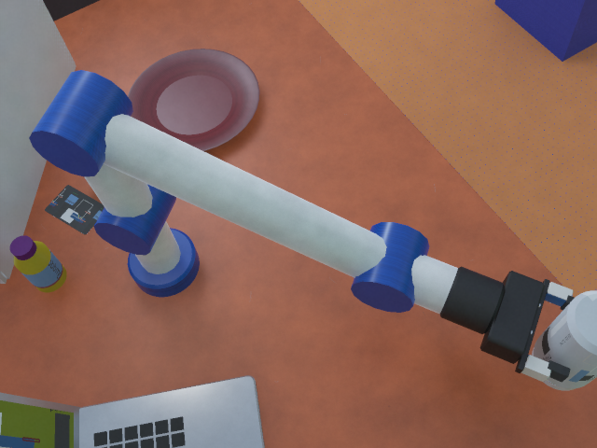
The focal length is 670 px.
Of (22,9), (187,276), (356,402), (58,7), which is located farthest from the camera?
(58,7)

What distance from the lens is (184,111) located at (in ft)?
3.541

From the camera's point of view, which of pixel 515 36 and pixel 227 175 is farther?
pixel 515 36

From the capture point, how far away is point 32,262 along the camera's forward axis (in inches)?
34.43

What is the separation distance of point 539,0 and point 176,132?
1.376m

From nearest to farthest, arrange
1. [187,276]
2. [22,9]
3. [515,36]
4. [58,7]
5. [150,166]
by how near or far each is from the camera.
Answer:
[150,166]
[187,276]
[22,9]
[58,7]
[515,36]

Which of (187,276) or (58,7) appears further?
(58,7)

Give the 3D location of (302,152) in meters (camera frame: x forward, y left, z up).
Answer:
(1.025, -0.006, 0.110)

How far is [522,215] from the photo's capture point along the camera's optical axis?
1.760 m

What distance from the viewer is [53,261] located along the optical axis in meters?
0.907

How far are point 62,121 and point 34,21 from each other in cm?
47.4

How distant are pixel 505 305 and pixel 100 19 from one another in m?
0.891

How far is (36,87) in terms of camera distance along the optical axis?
1.020 metres

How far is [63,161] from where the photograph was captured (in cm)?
66.4

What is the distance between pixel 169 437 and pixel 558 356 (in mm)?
461

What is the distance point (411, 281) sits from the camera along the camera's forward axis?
2.397ft

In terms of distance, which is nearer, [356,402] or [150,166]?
[150,166]

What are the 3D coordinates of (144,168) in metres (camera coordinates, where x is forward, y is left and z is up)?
(0.664, 0.154, 0.055)

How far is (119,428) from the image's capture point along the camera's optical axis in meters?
0.820

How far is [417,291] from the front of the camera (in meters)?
0.733

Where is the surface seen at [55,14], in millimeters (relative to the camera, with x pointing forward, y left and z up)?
(1464, 534, 461)

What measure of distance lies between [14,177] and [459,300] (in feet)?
2.130

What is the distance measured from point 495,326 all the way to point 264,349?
0.307m
